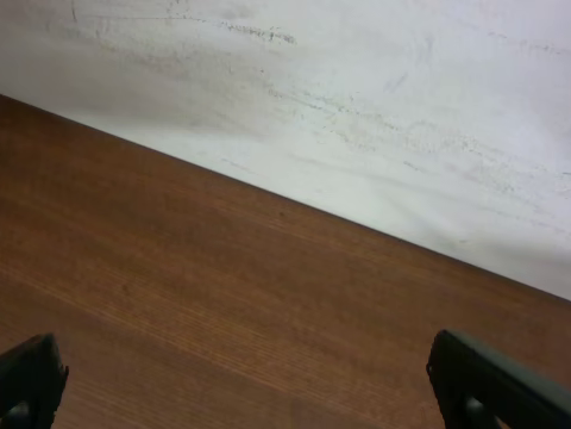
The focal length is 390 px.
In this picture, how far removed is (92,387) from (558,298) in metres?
0.389

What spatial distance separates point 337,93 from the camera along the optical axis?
0.707 ft

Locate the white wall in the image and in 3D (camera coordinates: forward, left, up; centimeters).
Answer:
[345,72], at (20.0, -3.0, 7.2)

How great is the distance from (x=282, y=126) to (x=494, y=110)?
4.75 inches

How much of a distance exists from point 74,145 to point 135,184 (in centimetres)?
7.0

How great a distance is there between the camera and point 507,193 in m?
0.249

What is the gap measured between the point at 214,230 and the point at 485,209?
0.670 feet

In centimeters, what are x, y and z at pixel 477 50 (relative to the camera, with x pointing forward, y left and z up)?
(16.8, -8.0, 6.8)

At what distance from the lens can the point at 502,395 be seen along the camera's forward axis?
74 millimetres

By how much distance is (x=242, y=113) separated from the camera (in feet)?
0.849

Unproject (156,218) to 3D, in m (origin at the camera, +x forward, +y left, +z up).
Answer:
(0.325, 0.112, -0.004)

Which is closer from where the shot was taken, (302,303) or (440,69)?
(440,69)

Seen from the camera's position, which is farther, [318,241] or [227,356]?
[318,241]

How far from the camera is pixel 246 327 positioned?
30.4cm

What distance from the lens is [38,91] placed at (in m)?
0.319

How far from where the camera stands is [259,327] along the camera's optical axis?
30.6cm

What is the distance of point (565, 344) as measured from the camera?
13.24 inches

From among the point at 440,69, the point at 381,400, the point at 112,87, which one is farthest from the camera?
the point at 381,400
